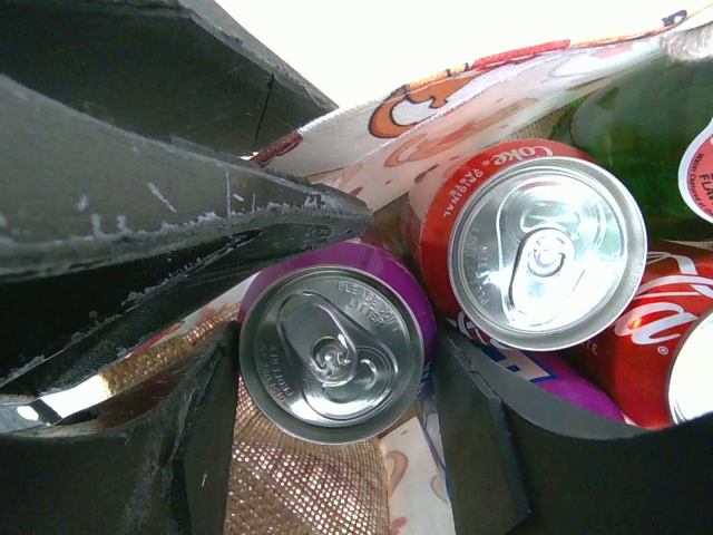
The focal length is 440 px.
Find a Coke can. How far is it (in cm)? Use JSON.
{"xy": [528, 239], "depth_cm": 11.5}
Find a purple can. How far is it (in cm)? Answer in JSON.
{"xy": [338, 331], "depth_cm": 11.8}
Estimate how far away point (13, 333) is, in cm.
6.8
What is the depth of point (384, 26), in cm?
21.2
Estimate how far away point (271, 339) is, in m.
0.120
